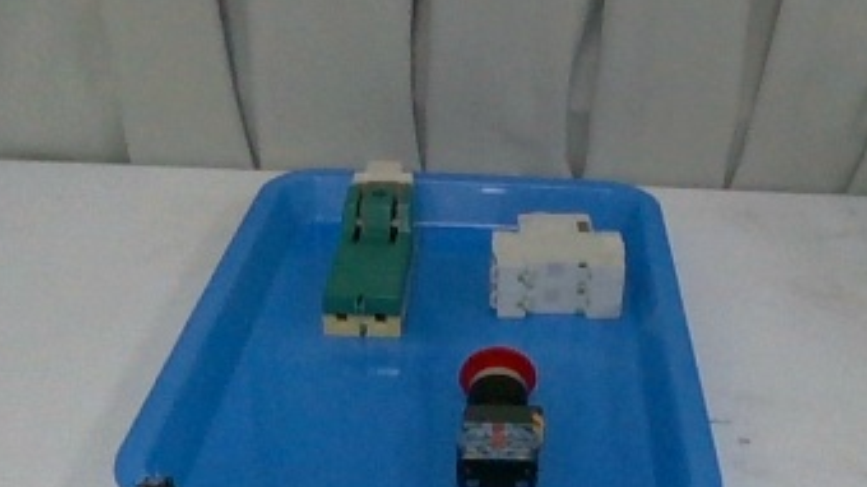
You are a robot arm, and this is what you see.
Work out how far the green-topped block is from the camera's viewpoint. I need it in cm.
Approximately 60.9 centimeters.
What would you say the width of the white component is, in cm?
Approximately 7.6 centimeters.
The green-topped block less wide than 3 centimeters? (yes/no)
No.
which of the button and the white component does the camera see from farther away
The white component.
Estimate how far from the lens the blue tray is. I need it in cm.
Approximately 53.1 centimeters.
